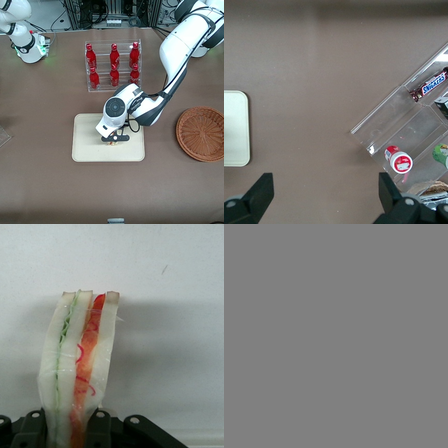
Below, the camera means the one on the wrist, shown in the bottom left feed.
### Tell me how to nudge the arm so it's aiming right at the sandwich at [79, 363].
0.7 cm to the right / 4.2 cm up.

